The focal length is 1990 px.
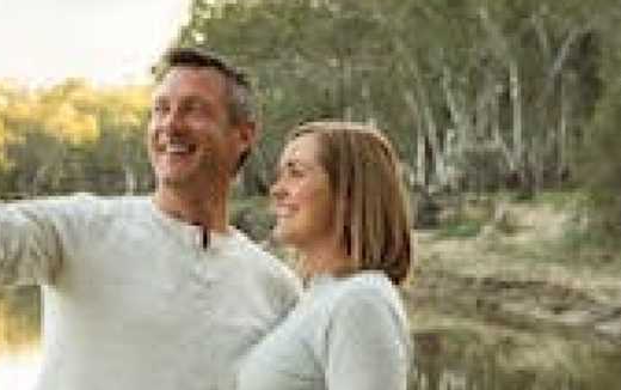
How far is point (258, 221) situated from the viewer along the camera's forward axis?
5106 cm

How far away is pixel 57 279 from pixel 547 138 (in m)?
47.9

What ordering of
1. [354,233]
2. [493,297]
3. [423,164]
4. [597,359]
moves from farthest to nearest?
[423,164] > [493,297] > [597,359] > [354,233]

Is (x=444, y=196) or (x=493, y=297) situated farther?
(x=444, y=196)

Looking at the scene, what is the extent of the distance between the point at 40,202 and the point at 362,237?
0.56 metres

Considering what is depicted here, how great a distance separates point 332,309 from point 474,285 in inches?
1281

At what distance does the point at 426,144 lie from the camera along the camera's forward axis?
55.5 m

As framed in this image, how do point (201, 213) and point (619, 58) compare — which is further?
point (619, 58)

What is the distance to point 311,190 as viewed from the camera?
3338 millimetres

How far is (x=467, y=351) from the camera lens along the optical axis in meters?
26.1

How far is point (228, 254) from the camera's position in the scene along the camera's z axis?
344 cm

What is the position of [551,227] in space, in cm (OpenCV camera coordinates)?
(466, 64, 3852)

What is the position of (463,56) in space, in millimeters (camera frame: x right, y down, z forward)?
(3632, -3264, 47095)

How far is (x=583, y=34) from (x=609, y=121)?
13.8m

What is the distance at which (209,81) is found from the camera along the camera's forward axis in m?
3.48

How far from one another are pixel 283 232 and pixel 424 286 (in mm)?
33762

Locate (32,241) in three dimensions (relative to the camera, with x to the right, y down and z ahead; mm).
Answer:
(-462, 76, 3311)

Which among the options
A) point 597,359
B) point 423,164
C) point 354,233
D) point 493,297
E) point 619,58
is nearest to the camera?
point 354,233

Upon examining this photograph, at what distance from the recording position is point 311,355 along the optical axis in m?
3.26

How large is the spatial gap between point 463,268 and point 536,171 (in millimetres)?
9970

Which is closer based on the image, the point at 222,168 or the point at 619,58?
the point at 222,168

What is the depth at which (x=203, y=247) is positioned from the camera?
3.42 meters

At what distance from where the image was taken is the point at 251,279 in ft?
11.3
